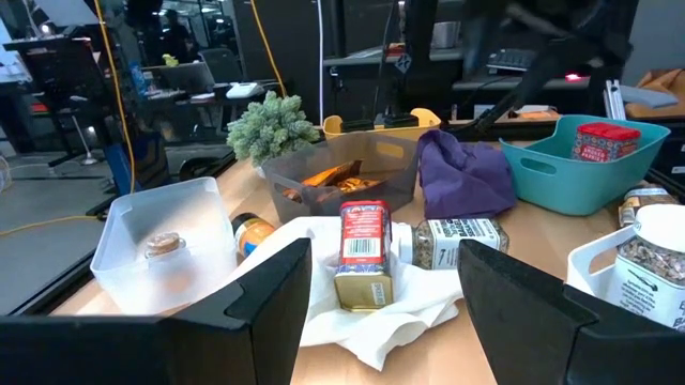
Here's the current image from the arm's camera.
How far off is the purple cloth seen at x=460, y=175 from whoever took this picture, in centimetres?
43.0 cm.

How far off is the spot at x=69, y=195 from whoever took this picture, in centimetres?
314.5 cm.

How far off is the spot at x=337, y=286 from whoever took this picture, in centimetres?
28.9 cm.

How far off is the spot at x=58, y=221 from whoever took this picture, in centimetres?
264.3 cm.

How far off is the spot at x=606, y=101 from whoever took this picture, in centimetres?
64.3 cm.

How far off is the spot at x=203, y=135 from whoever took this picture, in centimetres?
359.8 cm.

